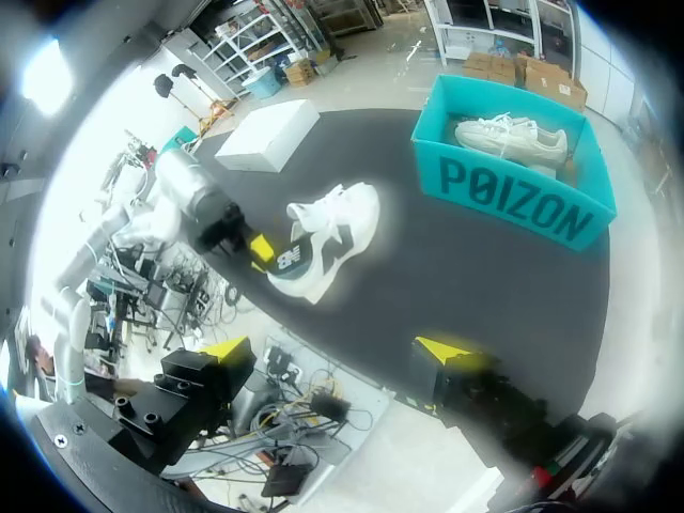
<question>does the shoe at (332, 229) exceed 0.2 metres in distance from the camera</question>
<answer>Yep.</answer>
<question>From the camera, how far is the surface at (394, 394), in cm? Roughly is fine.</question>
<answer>About 96 centimetres from the camera.</answer>
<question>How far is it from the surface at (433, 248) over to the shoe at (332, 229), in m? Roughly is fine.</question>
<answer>approx 0.20 metres</answer>
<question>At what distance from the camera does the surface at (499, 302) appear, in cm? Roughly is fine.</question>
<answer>Roughly 32 centimetres from the viewpoint.</answer>
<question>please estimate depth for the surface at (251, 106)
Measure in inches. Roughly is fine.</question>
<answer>129 inches.</answer>
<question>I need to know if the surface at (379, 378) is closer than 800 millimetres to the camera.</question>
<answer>Yep.</answer>
